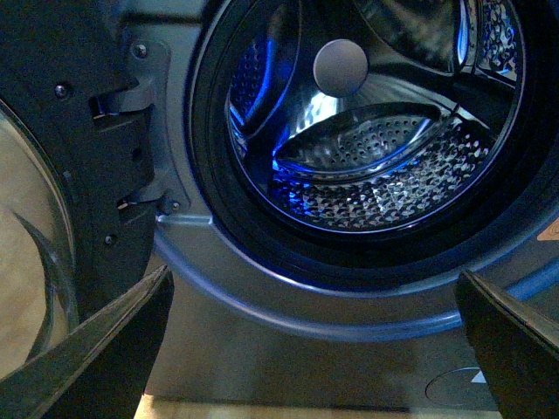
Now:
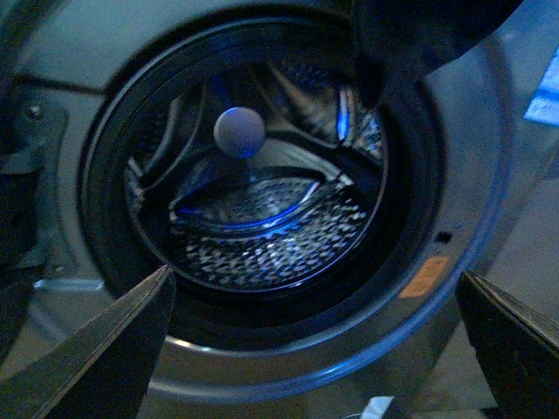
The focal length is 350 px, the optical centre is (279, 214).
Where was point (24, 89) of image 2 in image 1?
[130, 27]
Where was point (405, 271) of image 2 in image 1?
[545, 209]
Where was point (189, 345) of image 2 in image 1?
[294, 281]
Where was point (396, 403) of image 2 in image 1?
hidden
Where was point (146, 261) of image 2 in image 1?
[252, 202]
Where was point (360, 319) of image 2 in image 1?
[482, 263]
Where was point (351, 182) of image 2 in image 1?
[470, 115]
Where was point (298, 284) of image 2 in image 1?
[406, 227]
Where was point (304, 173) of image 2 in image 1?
[413, 109]
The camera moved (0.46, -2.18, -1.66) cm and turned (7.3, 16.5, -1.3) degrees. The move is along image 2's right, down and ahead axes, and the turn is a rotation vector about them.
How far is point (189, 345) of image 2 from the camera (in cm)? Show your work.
In image 1: (294, 281)
Lens distortion: small
Corrected for the turn = (294, 281) rotated by (-7.3, -16.5, 1.3) degrees = (188, 331)
Shift in y = 331 − 345 = -14 px
Pixels from centre = 331 − 214 = 117 px
Depth = (focal length × move down − pixels from centre × move ahead) ÷ shift = (350 × (-2.18) − 117 × (-1.66)) ÷ (-14) = (-763 − (-194.22)) ÷ (-14) = -568.78 ÷ (-14) = 40.6 cm
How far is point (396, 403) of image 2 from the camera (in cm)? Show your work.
In image 1: hidden, so can't triangulate
Depth ≈ 53.5 cm
